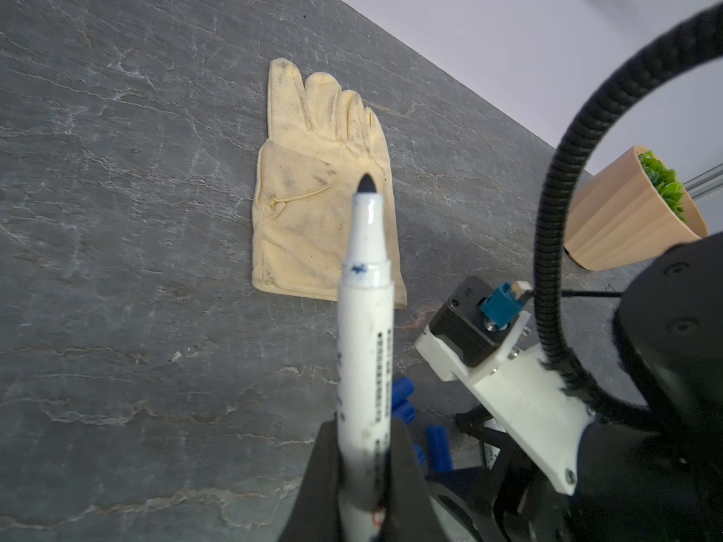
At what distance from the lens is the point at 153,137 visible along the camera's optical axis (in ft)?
0.747

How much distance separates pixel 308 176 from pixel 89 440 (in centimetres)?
21.7

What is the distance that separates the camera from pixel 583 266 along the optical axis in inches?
17.87

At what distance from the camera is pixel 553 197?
0.084m

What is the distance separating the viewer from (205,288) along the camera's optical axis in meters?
0.203

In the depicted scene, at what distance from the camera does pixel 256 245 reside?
22.2 cm

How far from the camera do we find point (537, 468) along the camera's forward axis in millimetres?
149

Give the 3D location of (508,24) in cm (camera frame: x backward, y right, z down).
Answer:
(-47.0, 22.6, -35.6)

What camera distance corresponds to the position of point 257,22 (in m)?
0.338

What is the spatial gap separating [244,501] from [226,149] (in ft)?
0.777

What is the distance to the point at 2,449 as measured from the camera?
0.447ft

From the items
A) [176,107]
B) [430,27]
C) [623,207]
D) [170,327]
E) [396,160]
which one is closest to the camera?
[170,327]

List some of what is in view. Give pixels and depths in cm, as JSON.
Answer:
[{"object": "yellow glove", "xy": [309, 235], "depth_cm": 25.0}, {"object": "uncapped pen", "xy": [366, 329], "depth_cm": 6.2}]

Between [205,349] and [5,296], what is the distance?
101 mm

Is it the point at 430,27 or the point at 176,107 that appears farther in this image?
the point at 430,27

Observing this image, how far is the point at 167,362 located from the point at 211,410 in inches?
1.47

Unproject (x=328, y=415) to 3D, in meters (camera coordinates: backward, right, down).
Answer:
(-0.209, -0.022, 0.092)

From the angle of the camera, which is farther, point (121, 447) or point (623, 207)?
point (623, 207)
